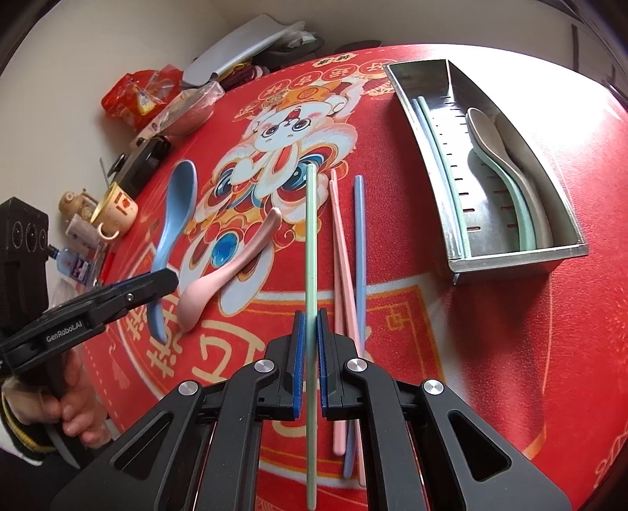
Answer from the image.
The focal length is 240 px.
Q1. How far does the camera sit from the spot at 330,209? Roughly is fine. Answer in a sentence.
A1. The spot at 330,209 is at a depth of 20 cm.

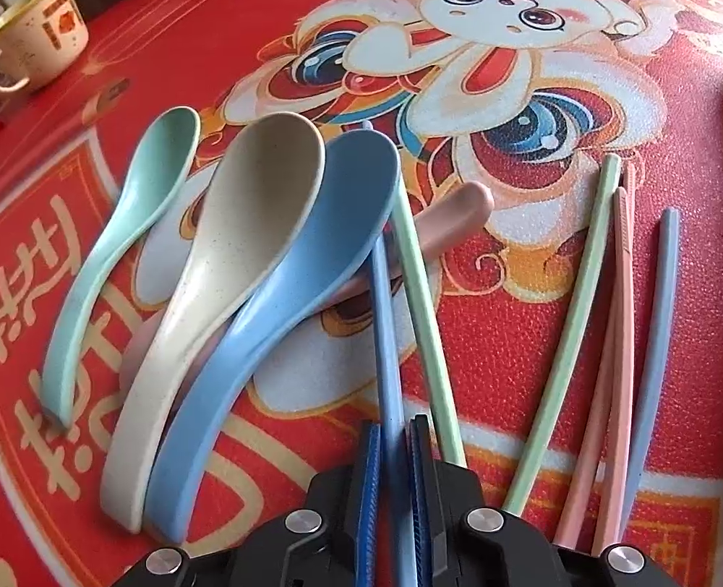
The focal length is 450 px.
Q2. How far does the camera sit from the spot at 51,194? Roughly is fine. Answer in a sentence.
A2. The spot at 51,194 is at a depth of 22 cm.

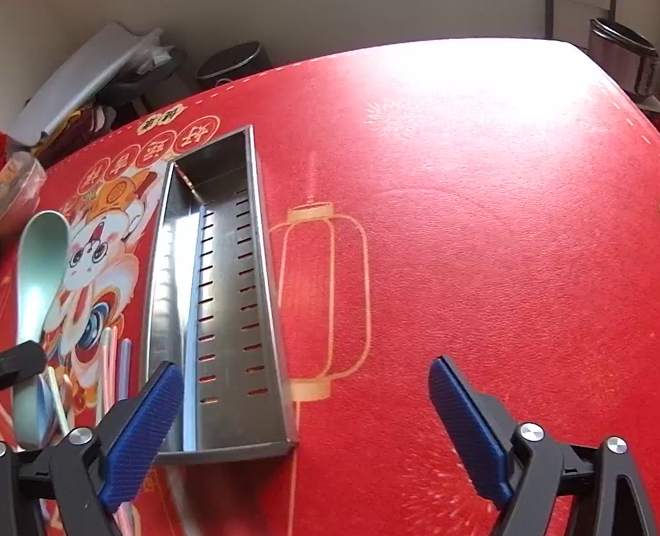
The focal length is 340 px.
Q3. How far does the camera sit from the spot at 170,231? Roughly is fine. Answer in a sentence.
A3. The spot at 170,231 is at a depth of 27 cm.

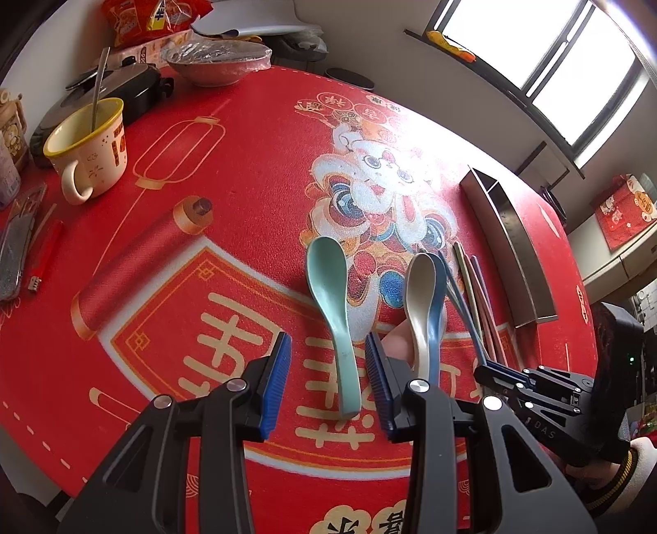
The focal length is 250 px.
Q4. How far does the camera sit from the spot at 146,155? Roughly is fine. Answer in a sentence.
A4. The spot at 146,155 is at a depth of 23 cm.

